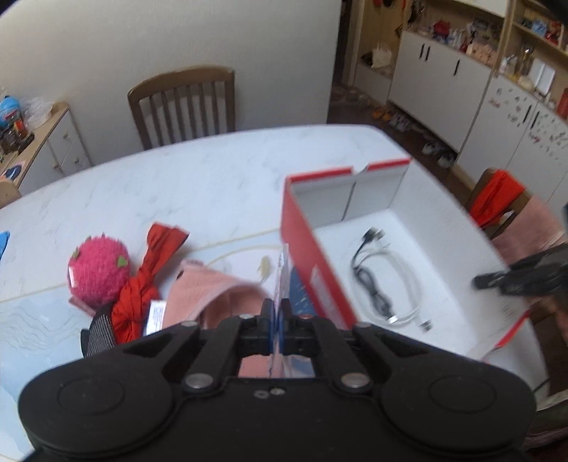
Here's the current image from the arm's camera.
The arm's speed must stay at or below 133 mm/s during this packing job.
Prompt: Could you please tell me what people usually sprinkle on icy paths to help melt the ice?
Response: Salt

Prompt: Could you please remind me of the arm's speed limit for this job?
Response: 133 mm/s

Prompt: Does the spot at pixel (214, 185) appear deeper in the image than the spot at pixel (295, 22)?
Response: no

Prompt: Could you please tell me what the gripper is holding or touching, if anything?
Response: It's hard to be sure, but a thin, pale, translucent item seems to be at the gripper's tip.

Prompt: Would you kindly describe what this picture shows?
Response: A robot's gripper reaches over a white table with an open red and white box, a fuzzy pink ball and some folded cloth, in a room with cabinets and a wooden chair.

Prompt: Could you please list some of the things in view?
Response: Pink ball, red cloth, pink cloth, open box, coiled cable, wooden chair, white cabinets

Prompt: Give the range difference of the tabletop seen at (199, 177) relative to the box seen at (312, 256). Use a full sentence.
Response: Measured from the camera, the tabletop seen at (199, 177) sits behind the box seen at (312, 256) by 18.4cm.

